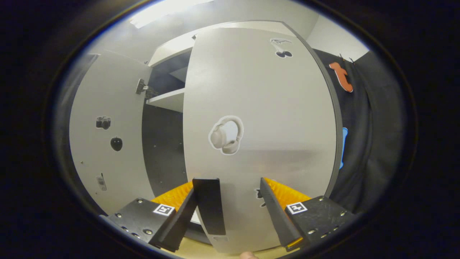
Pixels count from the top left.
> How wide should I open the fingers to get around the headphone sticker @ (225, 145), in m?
around 0.043 meters
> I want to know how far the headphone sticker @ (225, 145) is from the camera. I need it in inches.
around 6.0 inches
